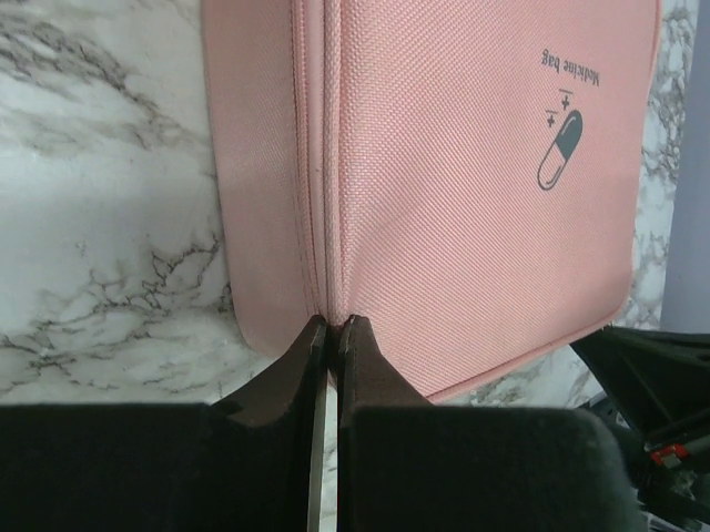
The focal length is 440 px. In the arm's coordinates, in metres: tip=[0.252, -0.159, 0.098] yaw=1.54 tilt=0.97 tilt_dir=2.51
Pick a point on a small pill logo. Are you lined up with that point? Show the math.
Small pill logo: at (568, 137)
Going straight down, the gripper lands at: (281, 308)
Error right in the image ~ 0.130 m
Error up in the image ~ 0.074 m
Image right, in the arm's axes = (cos(yaw), sin(yaw)) = (cos(1.54), sin(1.54)) = (0.031, 1.000)
Image up, in the arm's axes = (-sin(yaw), cos(yaw)) = (-1.000, 0.031)
Move = error right * image right + error up * image up = 0.130 * (0.031, 1.000) + 0.074 * (-1.000, 0.031) = (-0.070, 0.132) m
Goal = tip + move = (0.252, -0.159) + (-0.070, 0.132) = (0.182, -0.027) m
Length of the move = sqrt((-0.070)**2 + 0.132**2) = 0.149 m
Lined up (within 0.02 m)? 0.149 >= 0.02, so no
